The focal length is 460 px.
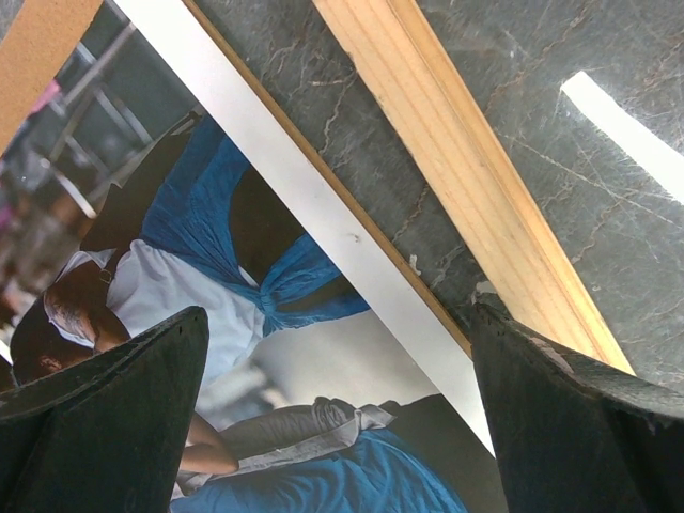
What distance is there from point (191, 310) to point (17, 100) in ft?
0.33

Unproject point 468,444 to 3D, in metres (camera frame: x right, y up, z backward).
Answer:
(0.046, -0.068, -0.166)

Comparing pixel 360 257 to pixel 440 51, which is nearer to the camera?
pixel 440 51

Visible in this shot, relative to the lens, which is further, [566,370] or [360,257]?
[360,257]

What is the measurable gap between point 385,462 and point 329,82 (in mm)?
139

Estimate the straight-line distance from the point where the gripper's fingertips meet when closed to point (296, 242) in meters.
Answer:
0.03

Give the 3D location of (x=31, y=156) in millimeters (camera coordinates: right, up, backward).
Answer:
(-112, 36, -166)

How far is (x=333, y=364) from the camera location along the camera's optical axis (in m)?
0.17

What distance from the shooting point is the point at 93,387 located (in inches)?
3.28

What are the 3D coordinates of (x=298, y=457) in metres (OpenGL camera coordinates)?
(-0.018, -0.083, -0.190)

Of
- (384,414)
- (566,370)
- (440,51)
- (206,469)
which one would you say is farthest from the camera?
(206,469)

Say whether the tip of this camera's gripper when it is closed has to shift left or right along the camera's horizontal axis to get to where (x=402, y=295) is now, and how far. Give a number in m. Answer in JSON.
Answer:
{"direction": "right", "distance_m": 0.021}

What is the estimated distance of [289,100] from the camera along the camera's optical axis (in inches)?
5.47

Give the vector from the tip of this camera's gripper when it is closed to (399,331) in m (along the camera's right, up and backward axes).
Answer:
(0.021, -0.006, -0.007)

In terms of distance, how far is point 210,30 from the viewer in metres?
0.14

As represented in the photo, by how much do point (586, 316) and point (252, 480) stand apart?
0.499 feet

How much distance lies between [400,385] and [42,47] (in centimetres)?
16.5

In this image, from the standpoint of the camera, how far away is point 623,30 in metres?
0.11

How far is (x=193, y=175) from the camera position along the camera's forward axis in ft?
0.50

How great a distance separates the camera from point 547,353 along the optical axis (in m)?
0.10

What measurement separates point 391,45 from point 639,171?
0.07m

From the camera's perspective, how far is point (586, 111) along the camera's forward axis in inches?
4.77

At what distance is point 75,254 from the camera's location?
178 mm

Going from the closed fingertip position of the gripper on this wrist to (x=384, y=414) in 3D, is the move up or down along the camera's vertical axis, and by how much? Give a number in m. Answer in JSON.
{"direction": "down", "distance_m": 0.039}

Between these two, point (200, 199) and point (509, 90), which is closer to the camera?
point (509, 90)

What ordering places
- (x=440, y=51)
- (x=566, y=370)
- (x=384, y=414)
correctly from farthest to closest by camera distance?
1. (x=384, y=414)
2. (x=440, y=51)
3. (x=566, y=370)

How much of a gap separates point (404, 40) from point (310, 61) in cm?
2.9
